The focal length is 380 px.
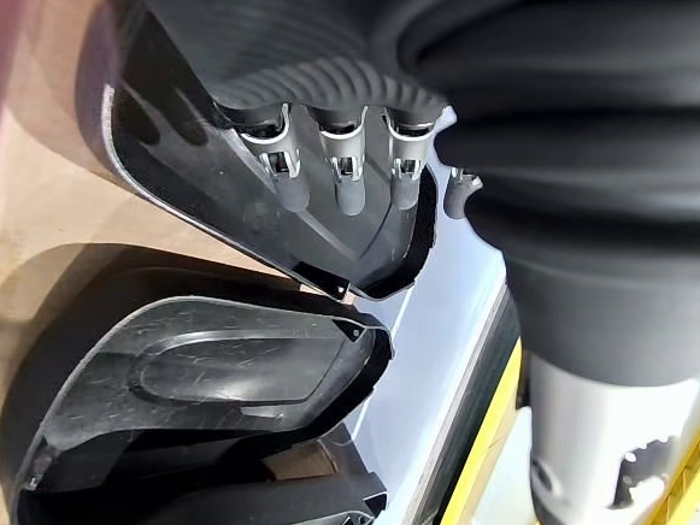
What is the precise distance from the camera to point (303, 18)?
6.7 centimetres

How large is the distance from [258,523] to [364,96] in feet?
0.93

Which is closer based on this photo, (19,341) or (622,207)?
(622,207)

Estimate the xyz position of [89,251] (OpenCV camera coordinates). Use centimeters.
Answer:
(-12.8, -0.5, 19.4)

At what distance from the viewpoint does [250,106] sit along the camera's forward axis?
10.1 centimetres

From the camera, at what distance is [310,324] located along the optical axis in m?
0.33

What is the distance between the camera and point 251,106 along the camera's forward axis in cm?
10.1

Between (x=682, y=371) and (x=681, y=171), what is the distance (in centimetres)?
2.9

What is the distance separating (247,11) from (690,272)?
78 mm

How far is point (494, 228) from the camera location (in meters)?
0.06

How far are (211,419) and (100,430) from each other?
79 mm

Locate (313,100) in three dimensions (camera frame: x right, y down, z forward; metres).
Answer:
(-0.008, -0.038, 0.091)

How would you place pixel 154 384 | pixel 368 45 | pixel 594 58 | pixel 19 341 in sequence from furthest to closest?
pixel 154 384 > pixel 19 341 > pixel 368 45 > pixel 594 58

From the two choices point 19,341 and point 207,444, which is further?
point 207,444

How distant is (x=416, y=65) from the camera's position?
6.2 cm

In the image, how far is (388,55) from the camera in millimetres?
66

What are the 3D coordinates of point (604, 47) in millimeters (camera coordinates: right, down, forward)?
(28, -24, 42)

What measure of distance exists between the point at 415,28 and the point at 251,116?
2.63 inches

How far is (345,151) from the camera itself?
152mm

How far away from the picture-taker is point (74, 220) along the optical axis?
0.18 meters

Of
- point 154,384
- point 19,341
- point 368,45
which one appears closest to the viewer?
point 368,45

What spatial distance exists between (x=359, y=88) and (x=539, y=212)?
1.89 inches

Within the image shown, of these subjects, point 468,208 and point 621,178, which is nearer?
point 621,178
